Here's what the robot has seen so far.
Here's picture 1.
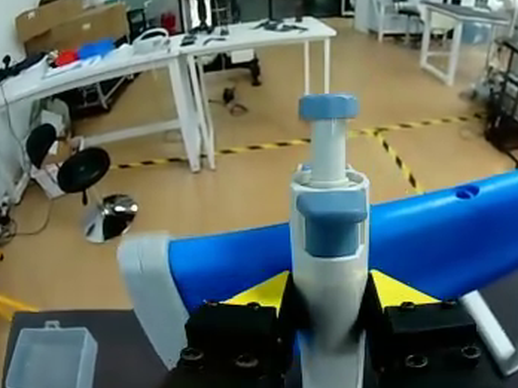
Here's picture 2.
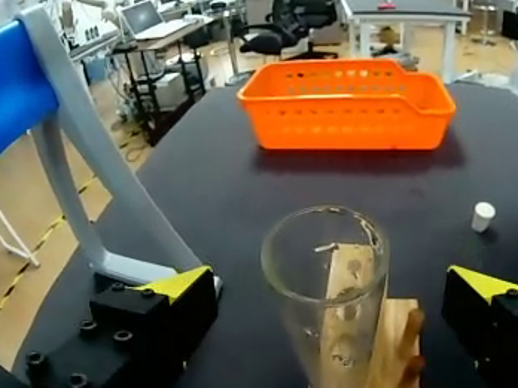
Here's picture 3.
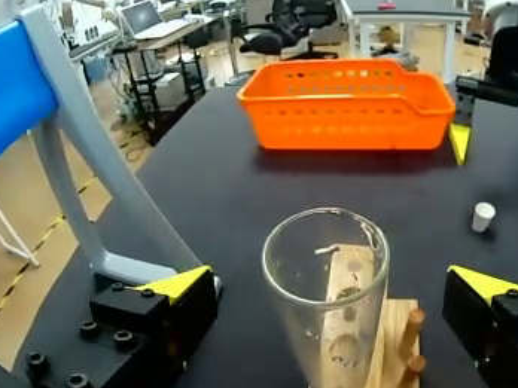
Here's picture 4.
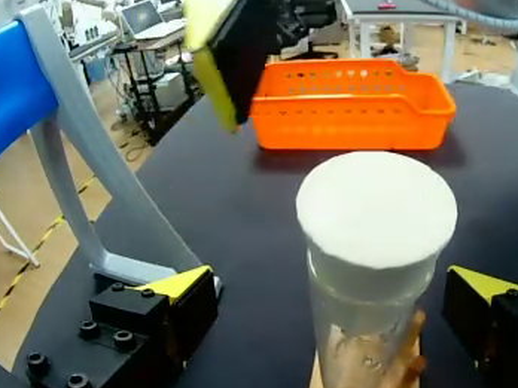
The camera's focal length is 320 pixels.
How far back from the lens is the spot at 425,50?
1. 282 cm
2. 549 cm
1.
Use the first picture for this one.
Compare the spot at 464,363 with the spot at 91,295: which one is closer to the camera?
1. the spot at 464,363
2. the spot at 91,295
1.
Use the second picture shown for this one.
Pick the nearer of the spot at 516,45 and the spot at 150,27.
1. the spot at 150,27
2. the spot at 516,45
1.
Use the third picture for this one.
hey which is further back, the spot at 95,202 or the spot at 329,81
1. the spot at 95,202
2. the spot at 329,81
1.
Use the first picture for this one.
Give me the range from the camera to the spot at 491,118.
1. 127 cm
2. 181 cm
2.
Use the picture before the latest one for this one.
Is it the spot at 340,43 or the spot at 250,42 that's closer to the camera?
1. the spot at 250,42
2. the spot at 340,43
1.
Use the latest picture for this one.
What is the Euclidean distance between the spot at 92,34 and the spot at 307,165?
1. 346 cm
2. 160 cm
1.
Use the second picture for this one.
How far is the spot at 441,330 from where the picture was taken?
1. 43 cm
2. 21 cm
2.
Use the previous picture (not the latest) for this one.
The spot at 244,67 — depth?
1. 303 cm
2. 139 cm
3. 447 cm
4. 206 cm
1.
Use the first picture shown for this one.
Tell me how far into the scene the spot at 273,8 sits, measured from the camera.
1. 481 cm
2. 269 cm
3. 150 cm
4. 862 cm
1.
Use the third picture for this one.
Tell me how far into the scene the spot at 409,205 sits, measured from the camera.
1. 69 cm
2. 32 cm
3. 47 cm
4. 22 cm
2.
